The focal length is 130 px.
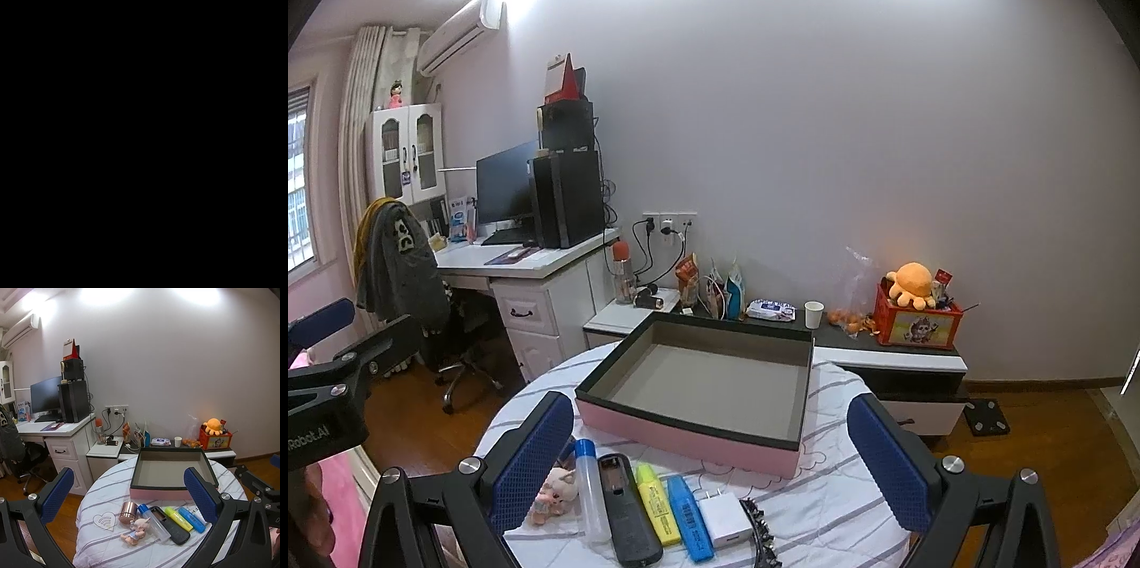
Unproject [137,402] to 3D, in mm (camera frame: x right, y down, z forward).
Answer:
(-27, -253, 1312)

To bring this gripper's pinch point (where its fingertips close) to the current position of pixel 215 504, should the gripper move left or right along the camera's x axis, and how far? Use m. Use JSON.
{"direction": "right", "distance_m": 0.059}

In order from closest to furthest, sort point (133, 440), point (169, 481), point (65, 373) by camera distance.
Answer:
point (169, 481) → point (65, 373) → point (133, 440)

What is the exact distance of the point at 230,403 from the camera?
1227 mm

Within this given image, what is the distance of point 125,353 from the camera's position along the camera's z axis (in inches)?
45.31

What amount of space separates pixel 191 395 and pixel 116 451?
915 mm

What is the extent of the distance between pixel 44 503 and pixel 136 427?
130.7cm

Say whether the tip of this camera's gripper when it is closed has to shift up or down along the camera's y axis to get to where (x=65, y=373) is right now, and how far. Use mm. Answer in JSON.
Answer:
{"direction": "up", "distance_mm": 525}

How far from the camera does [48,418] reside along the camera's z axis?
120.5cm

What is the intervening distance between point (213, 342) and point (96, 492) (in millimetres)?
1594

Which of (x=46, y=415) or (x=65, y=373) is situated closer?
(x=65, y=373)

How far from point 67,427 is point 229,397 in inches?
64.47

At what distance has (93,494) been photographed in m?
0.384

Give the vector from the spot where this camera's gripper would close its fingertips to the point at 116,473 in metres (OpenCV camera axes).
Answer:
(-0.079, 0.141, 0.364)

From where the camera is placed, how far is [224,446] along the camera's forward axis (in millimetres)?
1163

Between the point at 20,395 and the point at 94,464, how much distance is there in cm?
164.5

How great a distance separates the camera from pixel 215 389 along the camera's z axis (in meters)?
1.198

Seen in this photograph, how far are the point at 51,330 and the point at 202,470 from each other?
2.010 meters

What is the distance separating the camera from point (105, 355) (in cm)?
116.3

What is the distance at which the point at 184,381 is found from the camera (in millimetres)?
1203

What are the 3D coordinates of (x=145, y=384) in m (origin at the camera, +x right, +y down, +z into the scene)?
(0.056, -0.421, 1.245)

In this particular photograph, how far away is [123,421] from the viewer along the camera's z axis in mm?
1370

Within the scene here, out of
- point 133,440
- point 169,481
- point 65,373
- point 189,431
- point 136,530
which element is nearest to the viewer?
point 136,530

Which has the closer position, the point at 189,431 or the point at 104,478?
the point at 104,478

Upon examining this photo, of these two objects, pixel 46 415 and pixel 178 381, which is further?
pixel 46 415

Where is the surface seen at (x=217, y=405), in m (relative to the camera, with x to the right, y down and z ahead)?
(0.843, -0.242, 1.249)

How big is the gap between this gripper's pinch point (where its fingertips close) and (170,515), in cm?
28.3
